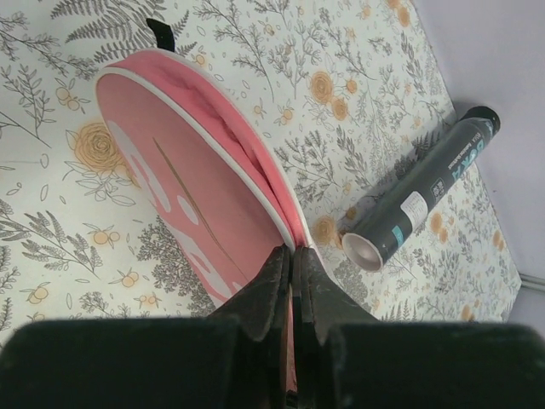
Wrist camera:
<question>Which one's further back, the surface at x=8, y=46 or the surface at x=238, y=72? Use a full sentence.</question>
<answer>Of the surface at x=8, y=46 and the surface at x=238, y=72, the more remote from the camera is the surface at x=238, y=72.</answer>
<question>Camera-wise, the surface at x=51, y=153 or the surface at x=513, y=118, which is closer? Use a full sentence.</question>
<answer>Of the surface at x=51, y=153 and the surface at x=513, y=118, the one in front from the camera's view is the surface at x=51, y=153.</answer>
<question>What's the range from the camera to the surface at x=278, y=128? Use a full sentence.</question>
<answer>The range from the camera to the surface at x=278, y=128 is 42.4 cm.</answer>
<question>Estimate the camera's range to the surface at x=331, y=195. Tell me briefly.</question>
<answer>The scene depth at the surface at x=331, y=195 is 48.5 cm.</answer>
